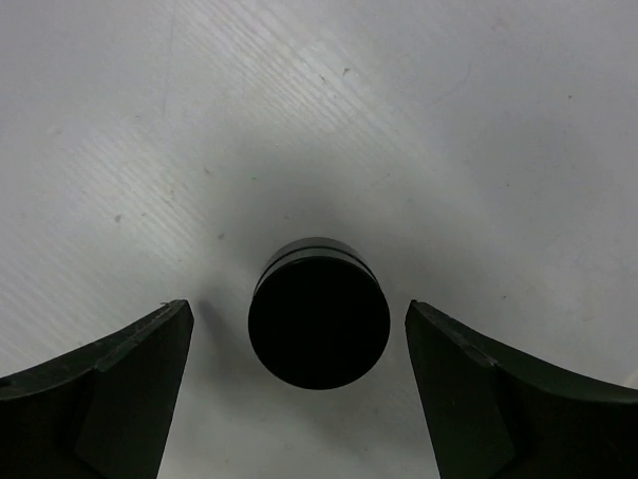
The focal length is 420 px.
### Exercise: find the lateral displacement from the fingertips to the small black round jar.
Something like 0.007 m right.

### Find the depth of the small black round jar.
Looks like 0.133 m.

